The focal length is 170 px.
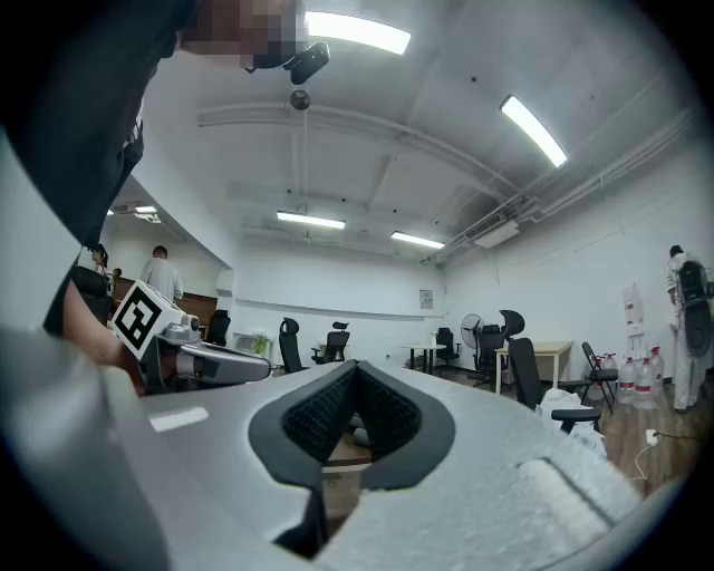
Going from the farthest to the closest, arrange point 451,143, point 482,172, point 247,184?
1. point 247,184
2. point 482,172
3. point 451,143

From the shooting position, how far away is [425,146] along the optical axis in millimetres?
1857

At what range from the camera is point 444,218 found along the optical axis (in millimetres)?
3232

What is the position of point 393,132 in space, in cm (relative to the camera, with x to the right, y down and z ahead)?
(46.5, -189.2, 172.7)

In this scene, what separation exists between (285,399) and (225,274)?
4.378m

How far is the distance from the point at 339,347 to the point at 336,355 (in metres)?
0.153

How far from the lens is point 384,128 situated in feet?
5.565

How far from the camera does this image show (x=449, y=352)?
3.751 m

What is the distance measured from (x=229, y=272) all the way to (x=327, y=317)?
2.507 metres

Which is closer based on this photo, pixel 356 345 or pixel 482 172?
pixel 482 172

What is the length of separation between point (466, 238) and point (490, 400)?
4.029m

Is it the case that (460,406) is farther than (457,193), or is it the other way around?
(457,193)

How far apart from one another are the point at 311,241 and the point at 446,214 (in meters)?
3.023

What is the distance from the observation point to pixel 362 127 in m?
1.700

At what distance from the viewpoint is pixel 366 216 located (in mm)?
3217

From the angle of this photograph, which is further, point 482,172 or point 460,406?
point 482,172

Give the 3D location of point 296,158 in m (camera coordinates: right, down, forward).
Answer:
(-0.891, -1.772, 2.085)

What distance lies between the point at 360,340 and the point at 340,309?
889 millimetres

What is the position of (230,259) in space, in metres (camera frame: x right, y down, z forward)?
(-2.721, -0.437, 3.117)

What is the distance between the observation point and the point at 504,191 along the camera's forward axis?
2.233 meters

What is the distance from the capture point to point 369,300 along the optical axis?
4.057 meters

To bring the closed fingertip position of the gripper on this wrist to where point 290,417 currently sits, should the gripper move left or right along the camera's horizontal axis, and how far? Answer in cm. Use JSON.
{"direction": "left", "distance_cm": 1.8}

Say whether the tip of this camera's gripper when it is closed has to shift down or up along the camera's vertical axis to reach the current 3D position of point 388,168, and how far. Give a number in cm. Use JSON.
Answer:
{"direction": "up", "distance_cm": 171.4}

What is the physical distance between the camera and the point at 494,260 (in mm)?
3084

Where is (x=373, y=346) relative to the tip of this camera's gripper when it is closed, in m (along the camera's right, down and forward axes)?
(0.396, 1.554, 3.775)

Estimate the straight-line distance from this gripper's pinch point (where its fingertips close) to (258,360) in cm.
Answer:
14.3

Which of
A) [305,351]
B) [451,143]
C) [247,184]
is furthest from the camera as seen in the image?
[305,351]
